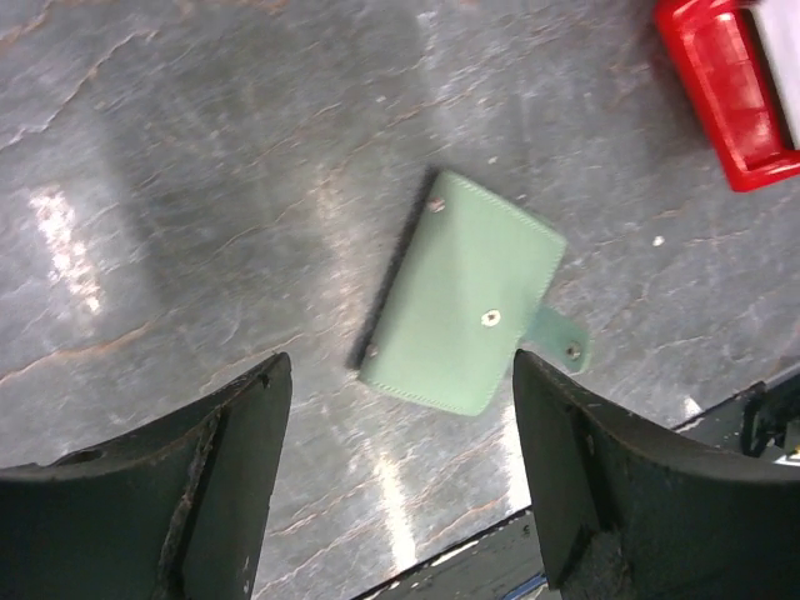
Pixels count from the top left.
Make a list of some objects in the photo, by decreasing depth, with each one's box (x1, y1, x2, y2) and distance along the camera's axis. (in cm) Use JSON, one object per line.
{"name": "light green wallet", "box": [359, 171, 590, 415], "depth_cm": 23.2}
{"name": "red plastic tray", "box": [655, 0, 800, 191], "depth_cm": 22.9}

